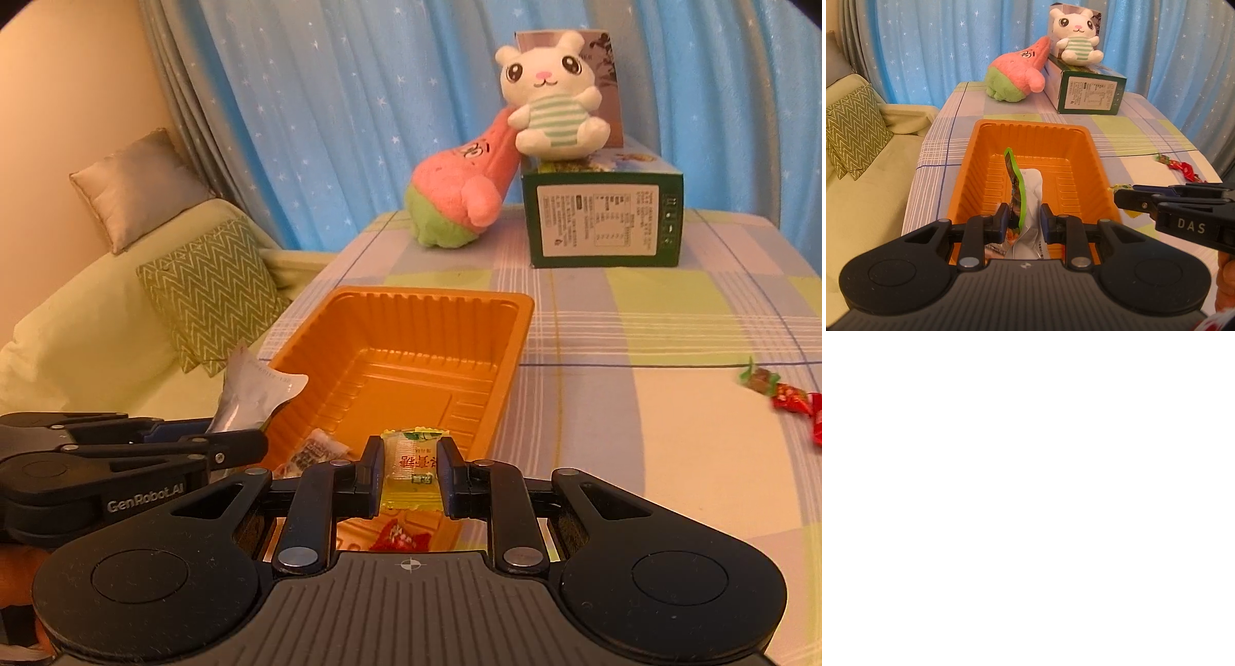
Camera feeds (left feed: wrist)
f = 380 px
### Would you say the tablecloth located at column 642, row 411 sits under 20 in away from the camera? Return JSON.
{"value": true}

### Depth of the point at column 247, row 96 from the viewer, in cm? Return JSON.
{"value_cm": 97.1}

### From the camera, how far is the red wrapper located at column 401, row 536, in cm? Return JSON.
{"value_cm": 24.2}

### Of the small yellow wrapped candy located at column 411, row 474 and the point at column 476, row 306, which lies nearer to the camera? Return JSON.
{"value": "small yellow wrapped candy located at column 411, row 474"}

